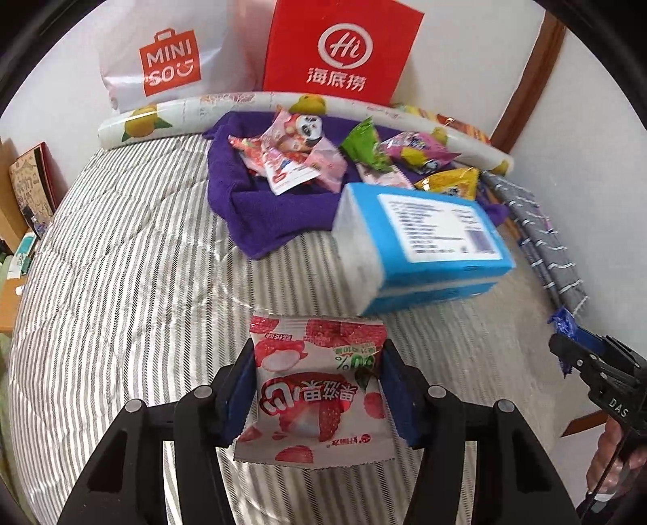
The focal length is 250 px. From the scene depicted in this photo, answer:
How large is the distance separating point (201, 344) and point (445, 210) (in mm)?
220

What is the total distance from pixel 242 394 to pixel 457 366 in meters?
0.177

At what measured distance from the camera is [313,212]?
0.643 feet

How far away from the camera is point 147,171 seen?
23.1cm

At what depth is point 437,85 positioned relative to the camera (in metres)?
0.412

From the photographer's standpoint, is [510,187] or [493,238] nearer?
[493,238]

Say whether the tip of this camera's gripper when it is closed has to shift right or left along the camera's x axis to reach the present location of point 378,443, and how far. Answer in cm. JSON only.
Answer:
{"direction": "right", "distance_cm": 2.5}

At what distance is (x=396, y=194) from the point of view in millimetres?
185

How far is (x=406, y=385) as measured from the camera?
0.080 m

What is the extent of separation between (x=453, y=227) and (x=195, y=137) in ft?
1.164

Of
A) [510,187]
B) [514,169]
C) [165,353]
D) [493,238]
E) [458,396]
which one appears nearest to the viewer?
[165,353]

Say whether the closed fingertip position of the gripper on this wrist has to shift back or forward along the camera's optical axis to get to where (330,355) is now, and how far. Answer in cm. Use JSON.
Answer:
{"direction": "back", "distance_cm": 2.7}

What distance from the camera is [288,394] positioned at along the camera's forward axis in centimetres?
9.4

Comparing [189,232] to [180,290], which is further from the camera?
[189,232]

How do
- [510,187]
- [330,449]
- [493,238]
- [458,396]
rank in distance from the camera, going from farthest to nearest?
[510,187], [493,238], [458,396], [330,449]

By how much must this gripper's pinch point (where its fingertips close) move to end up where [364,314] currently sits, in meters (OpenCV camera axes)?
(0.034, -0.010, 0.051)

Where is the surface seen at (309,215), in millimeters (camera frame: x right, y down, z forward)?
(-8, -53, 196)

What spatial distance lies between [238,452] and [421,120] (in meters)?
0.497

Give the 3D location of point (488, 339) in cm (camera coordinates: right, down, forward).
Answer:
(16.8, 5.9, 20.0)

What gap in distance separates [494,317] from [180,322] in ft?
0.965

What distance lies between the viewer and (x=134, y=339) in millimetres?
138

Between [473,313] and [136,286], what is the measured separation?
12.03 inches

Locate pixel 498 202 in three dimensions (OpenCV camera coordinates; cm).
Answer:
(32.6, -14.3, 35.0)

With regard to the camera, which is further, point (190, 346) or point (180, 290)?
point (180, 290)

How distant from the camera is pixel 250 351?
10.3 cm

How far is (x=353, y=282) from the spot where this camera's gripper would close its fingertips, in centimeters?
7.1

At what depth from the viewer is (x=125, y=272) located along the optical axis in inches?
6.35
